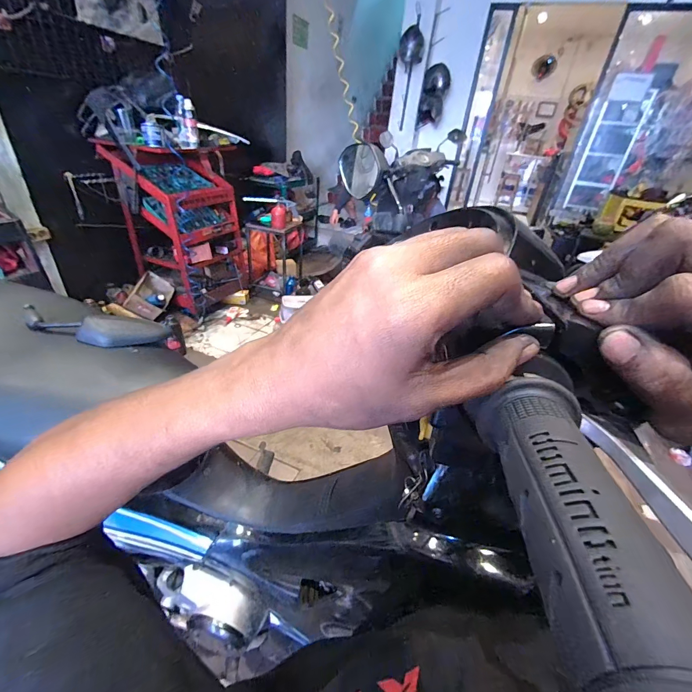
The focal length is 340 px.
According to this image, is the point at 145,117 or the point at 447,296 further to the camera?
the point at 145,117

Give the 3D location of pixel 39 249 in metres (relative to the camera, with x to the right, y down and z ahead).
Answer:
(-1.446, -0.457, 1.608)

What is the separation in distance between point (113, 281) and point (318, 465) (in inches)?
62.75

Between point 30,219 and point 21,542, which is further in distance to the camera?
point 30,219

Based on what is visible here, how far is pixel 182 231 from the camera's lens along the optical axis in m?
1.88

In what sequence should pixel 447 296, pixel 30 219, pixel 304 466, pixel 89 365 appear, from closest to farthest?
pixel 447 296
pixel 89 365
pixel 304 466
pixel 30 219

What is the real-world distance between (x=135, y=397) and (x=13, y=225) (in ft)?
5.06

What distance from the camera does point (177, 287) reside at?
84.27 inches

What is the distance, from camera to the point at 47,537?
8.17 inches

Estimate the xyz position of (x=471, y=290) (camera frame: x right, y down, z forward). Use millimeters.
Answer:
(45, -20, 123)

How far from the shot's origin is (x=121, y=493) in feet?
0.67

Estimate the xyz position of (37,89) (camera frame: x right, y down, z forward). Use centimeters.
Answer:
(-132.1, -109.7, 145.8)

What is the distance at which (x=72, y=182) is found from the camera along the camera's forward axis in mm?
1640

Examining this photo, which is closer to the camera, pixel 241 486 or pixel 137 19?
pixel 241 486

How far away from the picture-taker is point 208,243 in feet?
6.87

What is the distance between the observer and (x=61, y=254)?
169.9cm

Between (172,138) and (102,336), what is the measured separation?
5.513 feet

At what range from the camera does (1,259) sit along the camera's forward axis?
1215 millimetres

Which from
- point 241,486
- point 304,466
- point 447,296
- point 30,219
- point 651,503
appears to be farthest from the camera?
point 30,219

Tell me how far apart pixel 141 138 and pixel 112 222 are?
46.6 centimetres

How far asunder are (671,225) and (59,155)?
7.272ft

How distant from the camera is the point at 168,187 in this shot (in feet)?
6.12

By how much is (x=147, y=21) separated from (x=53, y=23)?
1.441ft
